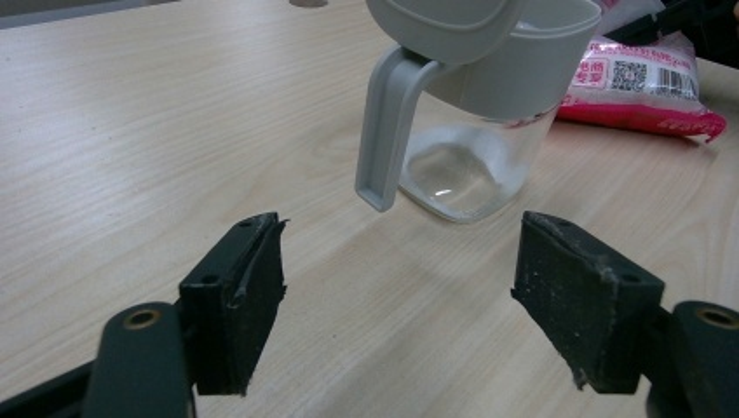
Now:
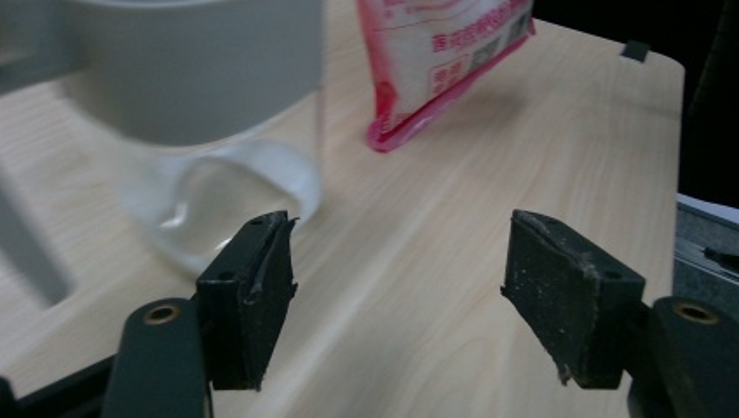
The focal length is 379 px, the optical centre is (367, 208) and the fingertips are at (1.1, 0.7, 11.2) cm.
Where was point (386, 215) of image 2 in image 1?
[569, 199]
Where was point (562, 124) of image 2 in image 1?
[719, 152]
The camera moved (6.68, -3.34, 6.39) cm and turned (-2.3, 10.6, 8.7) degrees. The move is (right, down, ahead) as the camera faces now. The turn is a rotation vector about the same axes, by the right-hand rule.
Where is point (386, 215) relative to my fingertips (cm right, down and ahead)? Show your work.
Match in image 1: (569, 199)
Lens distortion: small
Without the rotation = (569, 199) rotated by (2.3, -10.6, -8.7) degrees = (482, 162)
Shift in x = 482 − 386 = 96 px
Pixels from centre = 482 − 367 = 115 px
Depth = (focal length × move right − pixels from centre × move ahead) / shift = (379 × 6.68 − 115 × 6.39) / 96 = (2531.72 − 734.85) / 96 = 1796.87 / 96 = 18.7 cm
Right of the camera = (x − centre x) × depth / focal length = (386 − 367) × 18.7 / 379 = 0.9 cm
Down from the camera = (y − centre y) × depth / focal length = (215 − 208) × 18.7 / 379 = 0.3 cm
From the fingertips = (right, down, depth) − fingertips = (0.9, 0.3, 18.7) − (1.1, 0.7, 11.2) = (-0.2, -0.4, 7.5) cm
Would the fingertips close on that exact spot? no
